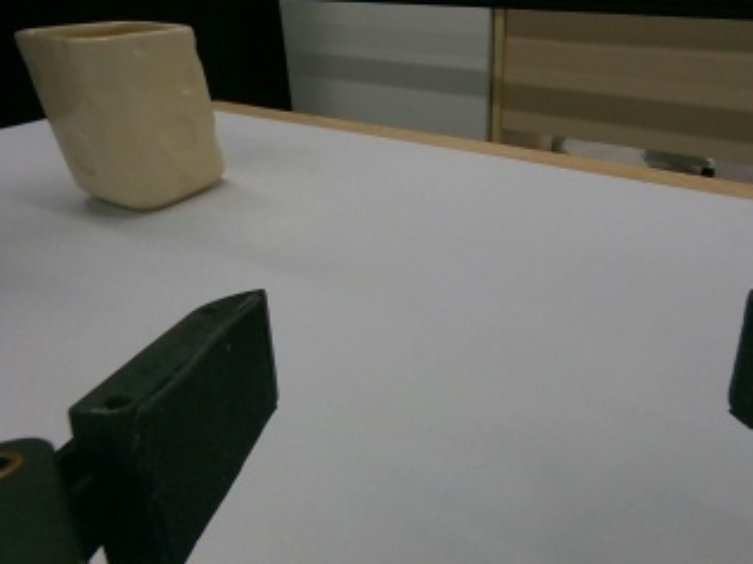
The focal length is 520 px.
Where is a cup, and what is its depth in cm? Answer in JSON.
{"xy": [121, 107], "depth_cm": 31.4}
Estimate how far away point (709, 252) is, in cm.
30.6
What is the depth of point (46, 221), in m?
0.342
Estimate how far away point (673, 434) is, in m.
0.190
